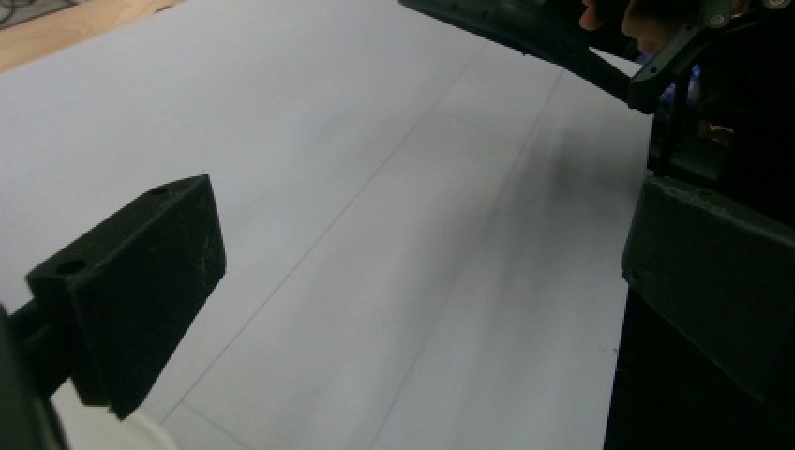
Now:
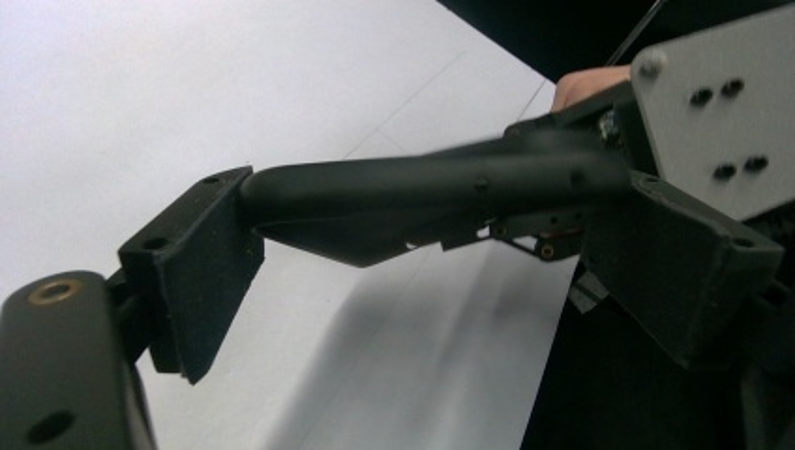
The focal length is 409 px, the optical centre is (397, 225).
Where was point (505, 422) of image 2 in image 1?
[601, 321]
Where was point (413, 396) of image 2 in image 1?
[511, 304]
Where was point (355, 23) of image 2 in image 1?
[397, 31]
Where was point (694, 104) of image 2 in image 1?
moved
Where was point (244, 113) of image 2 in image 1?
[324, 111]
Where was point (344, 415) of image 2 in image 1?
[454, 321]
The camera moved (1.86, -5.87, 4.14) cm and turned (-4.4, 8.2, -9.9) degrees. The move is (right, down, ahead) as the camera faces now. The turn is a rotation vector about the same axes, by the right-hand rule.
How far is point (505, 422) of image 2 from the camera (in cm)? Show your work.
Same point in image 1: (601, 321)
Lens distortion: small
With the camera's turn undone = (601, 321) rotated by (4.4, -8.2, 9.9) degrees = (515, 310)
Parallax in y = 310 - 422 = -112 px
Pixels from centre = 310 - 225 = 85 px
Depth = (focal length × move down - pixels from centre × move ahead) / parallax = (409 × (-5.87) - 85 × 4.14) / (-112) = (-2400.83 - 351.9) / (-112) = -2752.73 / (-112) = 24.6 cm
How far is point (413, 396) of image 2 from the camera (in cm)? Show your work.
Same point in image 1: (511, 304)
Lens distortion: small
With the camera's turn undone = (511, 304) rotated by (4.4, -8.2, 9.9) degrees = (437, 283)
Parallax in y = 283 - 396 = -113 px
Pixels from centre = 283 - 225 = 58 px
Depth = (focal length × move down - pixels from centre × move ahead) / parallax = (409 × (-5.87) - 58 × 4.14) / (-113) = (-2400.83 - 240.12) / (-113) = -2640.95 / (-113) = 23.4 cm
